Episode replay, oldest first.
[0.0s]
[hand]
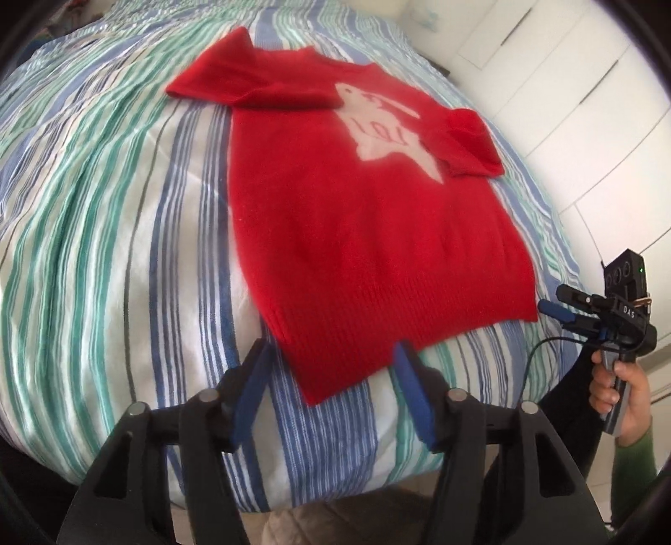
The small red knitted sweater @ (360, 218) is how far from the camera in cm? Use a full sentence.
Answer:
The estimated depth of the small red knitted sweater @ (360, 218) from the camera is 17.9 centimeters.
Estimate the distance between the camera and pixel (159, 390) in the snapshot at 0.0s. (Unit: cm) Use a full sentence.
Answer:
The distance from the camera to pixel (159, 390) in the snapshot at 0.0s is 9.1 centimeters.
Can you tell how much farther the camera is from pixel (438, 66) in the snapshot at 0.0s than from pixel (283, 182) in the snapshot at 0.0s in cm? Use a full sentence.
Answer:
The depth of pixel (438, 66) in the snapshot at 0.0s exceeds that of pixel (283, 182) in the snapshot at 0.0s by 99.8 centimeters.
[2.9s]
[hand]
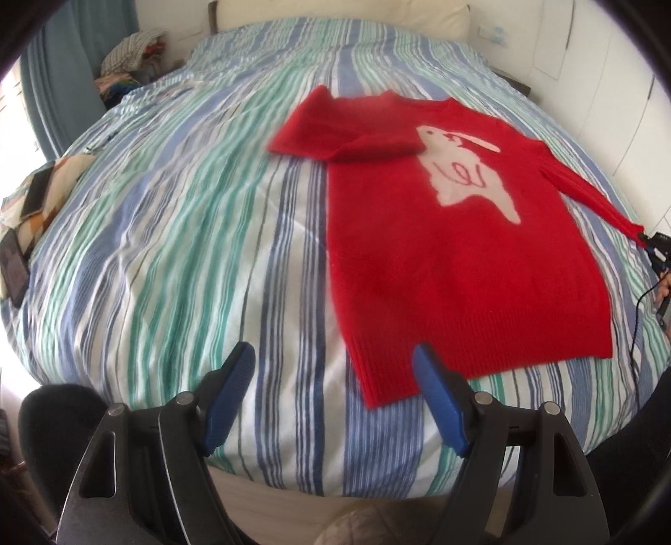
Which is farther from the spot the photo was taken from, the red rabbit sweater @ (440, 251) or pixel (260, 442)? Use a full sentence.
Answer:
In this photo, of the red rabbit sweater @ (440, 251) and pixel (260, 442), the more distant one is the red rabbit sweater @ (440, 251).
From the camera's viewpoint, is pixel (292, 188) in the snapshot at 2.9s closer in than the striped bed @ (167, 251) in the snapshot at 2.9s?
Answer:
No
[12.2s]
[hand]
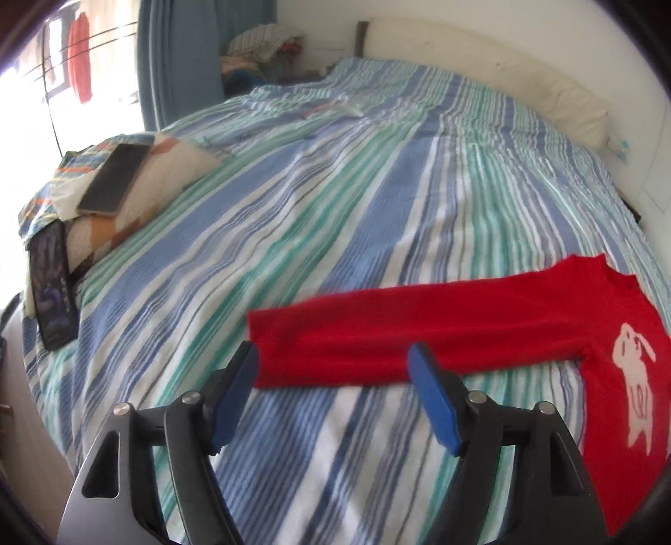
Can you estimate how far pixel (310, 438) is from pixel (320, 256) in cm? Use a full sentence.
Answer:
A straight line from pixel (320, 256) to pixel (310, 438) would be 15.8 centimeters long.
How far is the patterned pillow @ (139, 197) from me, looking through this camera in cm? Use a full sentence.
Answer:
The patterned pillow @ (139, 197) has a depth from the camera of 26.4 centimeters.
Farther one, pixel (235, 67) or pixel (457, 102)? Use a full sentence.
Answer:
Ranking pixel (235, 67) and pixel (457, 102) by depth, the farther comes out as pixel (235, 67).
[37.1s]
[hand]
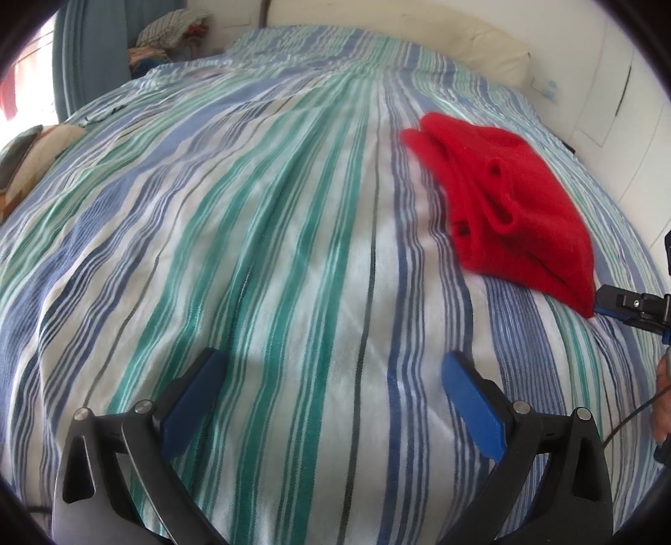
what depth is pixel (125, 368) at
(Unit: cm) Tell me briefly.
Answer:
From the lens, pixel (125, 368) is about 7.8 centimeters away.
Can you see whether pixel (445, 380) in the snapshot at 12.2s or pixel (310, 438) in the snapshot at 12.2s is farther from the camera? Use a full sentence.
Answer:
For pixel (445, 380) in the snapshot at 12.2s versus pixel (310, 438) in the snapshot at 12.2s, the deeper object is pixel (310, 438) in the snapshot at 12.2s.
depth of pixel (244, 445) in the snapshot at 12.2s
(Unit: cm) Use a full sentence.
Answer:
In camera coordinates, pixel (244, 445) in the snapshot at 12.2s has a depth of 12.8 centimeters.
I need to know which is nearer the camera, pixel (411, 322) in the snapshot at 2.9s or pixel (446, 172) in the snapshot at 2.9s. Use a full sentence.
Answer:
The nearer to the camera, of pixel (411, 322) in the snapshot at 2.9s and pixel (446, 172) in the snapshot at 2.9s, is pixel (411, 322) in the snapshot at 2.9s.
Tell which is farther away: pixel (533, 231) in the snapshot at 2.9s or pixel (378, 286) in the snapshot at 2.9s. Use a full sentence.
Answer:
Depth comparison of pixel (533, 231) in the snapshot at 2.9s and pixel (378, 286) in the snapshot at 2.9s: the farther is pixel (533, 231) in the snapshot at 2.9s.
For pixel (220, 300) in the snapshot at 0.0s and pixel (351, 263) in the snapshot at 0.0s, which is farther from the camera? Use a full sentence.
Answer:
Checking pixel (220, 300) in the snapshot at 0.0s against pixel (351, 263) in the snapshot at 0.0s, the farther from the camera turns out to be pixel (351, 263) in the snapshot at 0.0s.
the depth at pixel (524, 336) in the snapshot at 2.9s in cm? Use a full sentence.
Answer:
Measured from the camera, pixel (524, 336) in the snapshot at 2.9s is 16.3 centimeters away.
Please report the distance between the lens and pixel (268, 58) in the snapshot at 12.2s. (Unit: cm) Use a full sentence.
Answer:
Measured from the camera, pixel (268, 58) in the snapshot at 12.2s is 124.4 centimeters away.
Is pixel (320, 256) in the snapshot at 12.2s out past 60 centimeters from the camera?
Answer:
No
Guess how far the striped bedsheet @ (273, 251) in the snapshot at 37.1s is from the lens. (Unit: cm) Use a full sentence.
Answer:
The estimated depth of the striped bedsheet @ (273, 251) in the snapshot at 37.1s from the camera is 12.5 centimeters.
